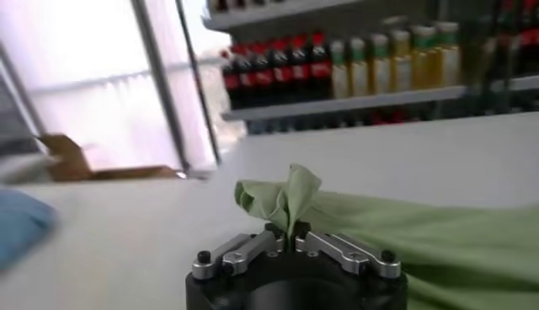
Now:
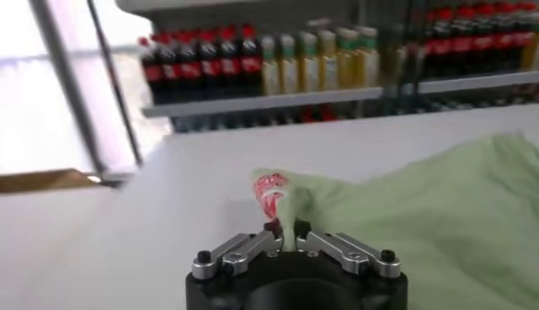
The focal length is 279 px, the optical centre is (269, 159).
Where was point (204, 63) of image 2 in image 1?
[276, 70]
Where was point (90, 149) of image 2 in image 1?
[178, 149]
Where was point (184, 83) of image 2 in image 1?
[258, 90]
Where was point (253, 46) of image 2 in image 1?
[323, 52]
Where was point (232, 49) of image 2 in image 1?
[302, 55]
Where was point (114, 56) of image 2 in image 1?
[200, 67]
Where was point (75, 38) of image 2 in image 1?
[170, 54]
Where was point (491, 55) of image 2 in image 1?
out of view
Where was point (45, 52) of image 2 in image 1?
[147, 68]
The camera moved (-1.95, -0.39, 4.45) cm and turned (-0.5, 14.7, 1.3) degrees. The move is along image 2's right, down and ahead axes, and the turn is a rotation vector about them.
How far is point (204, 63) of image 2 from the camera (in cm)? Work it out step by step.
In image 1: (276, 70)
Lens distortion: small
With the camera's turn undone = (276, 70) rotated by (0.5, -14.7, -1.3) degrees = (201, 65)
Parallax in x = 201 - 204 = -3 px, too small to triangulate
Estimated depth ~ 98.3 cm
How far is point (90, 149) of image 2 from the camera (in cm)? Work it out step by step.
In image 1: (178, 149)
Lens distortion: small
With the camera's turn undone = (178, 149) rotated by (0.5, -14.7, -1.3) degrees = (89, 148)
Parallax in x = 89 - 90 = -1 px, too small to triangulate
Estimated depth ~ 180.1 cm
